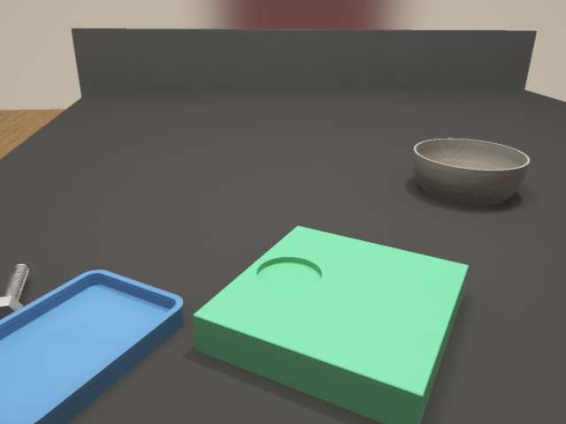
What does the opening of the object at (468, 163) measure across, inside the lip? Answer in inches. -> 4.1 in.
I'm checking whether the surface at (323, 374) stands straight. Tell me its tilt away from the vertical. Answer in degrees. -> 0°.
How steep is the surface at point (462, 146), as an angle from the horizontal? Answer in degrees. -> 87°.
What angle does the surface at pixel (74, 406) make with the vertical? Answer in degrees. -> 0°.
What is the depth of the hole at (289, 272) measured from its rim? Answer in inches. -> 0.2 in.
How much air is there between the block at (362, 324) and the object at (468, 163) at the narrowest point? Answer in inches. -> 5.9 in.
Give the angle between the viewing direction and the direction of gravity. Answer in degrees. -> 66°.
